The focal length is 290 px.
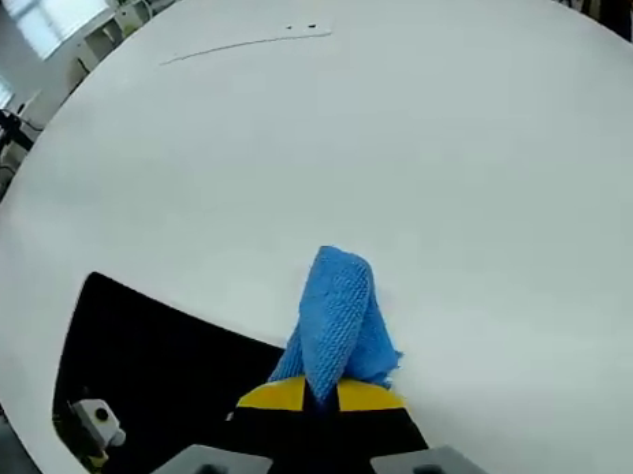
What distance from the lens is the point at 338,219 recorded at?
0.173 meters

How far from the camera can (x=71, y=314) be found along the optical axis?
0.177 m

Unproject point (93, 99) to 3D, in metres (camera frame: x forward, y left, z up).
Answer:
(0.408, 0.452, 0.293)

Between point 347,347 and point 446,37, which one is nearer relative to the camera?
point 347,347

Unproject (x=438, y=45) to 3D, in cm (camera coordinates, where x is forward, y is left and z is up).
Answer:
(26.0, -14.4, 22.5)

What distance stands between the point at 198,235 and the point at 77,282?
0.142 metres

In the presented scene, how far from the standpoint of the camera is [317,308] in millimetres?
103

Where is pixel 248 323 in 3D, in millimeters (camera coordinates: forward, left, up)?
(151, 38, -48)

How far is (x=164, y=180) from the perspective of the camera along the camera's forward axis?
0.221m

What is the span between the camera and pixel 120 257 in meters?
0.192

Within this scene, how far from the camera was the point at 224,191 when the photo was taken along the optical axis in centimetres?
20.0

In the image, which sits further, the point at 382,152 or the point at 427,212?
the point at 382,152

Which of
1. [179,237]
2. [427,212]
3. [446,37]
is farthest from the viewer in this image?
[446,37]

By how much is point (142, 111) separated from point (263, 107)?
192 mm

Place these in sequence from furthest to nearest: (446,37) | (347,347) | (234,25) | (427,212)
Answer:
(234,25), (446,37), (427,212), (347,347)

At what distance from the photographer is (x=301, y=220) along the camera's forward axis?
17.7 cm

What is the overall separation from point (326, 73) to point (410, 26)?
16.9cm

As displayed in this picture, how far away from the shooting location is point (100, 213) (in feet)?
0.736

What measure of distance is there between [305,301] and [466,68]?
0.939 ft

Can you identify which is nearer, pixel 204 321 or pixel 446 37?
pixel 204 321

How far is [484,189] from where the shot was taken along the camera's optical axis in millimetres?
166

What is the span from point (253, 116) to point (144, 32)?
81.8cm

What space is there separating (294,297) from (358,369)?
6.4cm
